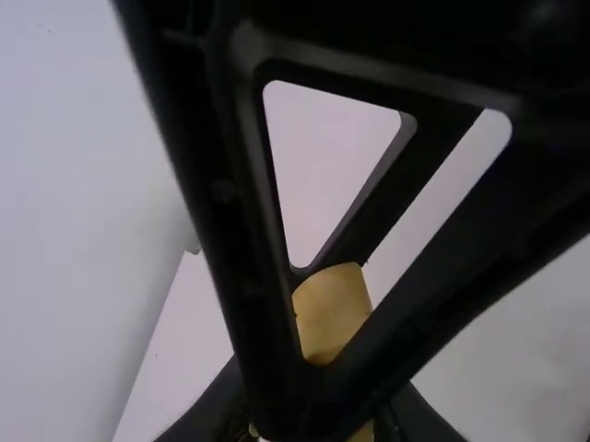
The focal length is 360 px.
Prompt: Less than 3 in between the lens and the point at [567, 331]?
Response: No

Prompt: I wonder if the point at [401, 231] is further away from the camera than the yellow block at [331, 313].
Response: Yes

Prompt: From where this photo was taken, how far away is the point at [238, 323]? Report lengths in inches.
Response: 1.9 in or so.

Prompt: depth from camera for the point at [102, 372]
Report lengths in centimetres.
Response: Roughly 41.7 cm.

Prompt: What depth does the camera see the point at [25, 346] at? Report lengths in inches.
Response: That's 14.0 in.

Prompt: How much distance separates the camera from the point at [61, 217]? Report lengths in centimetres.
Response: Estimated at 35.3 cm.

